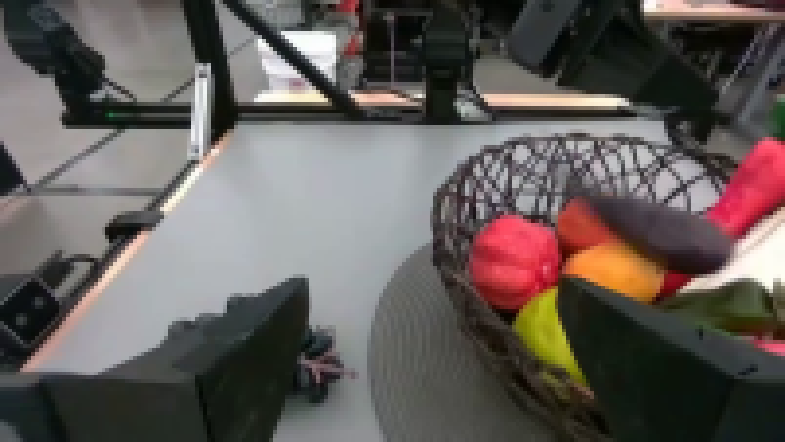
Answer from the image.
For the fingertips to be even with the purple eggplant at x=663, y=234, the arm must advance 16 centimeters.
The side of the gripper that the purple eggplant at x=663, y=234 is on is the right.
